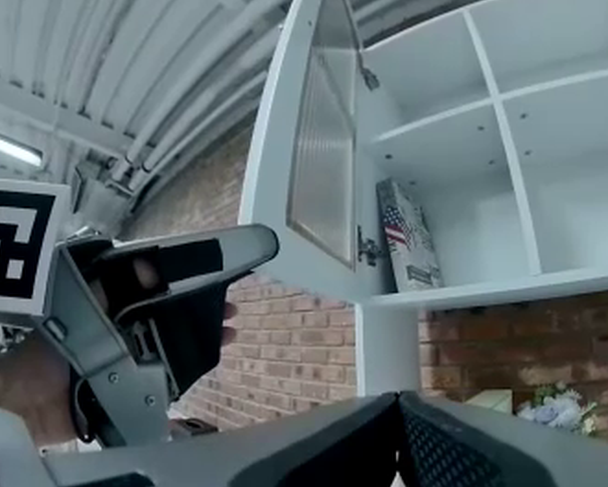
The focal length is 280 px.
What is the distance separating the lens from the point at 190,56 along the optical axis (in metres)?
1.75

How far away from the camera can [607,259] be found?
325 mm

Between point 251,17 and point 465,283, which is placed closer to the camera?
point 465,283

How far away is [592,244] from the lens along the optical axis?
1.155 feet

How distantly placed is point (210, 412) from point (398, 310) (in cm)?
117.3

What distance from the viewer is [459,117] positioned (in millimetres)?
411

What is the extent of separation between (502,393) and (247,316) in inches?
38.87

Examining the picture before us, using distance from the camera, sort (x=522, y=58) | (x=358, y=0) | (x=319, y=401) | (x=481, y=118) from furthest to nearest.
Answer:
(x=358, y=0) > (x=319, y=401) > (x=522, y=58) > (x=481, y=118)

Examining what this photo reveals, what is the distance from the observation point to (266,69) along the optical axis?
141.3 cm

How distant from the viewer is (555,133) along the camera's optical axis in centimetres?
36.9

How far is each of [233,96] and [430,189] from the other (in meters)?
1.40

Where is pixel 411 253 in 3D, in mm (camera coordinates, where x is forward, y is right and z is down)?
(493, 199, 19)

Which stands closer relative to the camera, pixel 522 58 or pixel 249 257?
pixel 249 257

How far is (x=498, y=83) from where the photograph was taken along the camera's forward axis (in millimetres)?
576

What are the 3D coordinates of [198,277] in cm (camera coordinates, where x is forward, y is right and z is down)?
(16.2, -6.0, 1.9)

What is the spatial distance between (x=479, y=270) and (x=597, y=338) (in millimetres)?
307

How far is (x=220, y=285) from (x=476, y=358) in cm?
60.2

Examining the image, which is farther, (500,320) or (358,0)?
(358,0)

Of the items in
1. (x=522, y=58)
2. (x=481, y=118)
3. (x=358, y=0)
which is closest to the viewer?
(x=481, y=118)

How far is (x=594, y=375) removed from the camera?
323 millimetres

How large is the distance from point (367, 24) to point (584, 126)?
3.892 feet

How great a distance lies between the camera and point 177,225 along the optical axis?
2.04 meters

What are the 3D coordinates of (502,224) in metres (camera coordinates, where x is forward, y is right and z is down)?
(0.498, 0.423, -0.047)
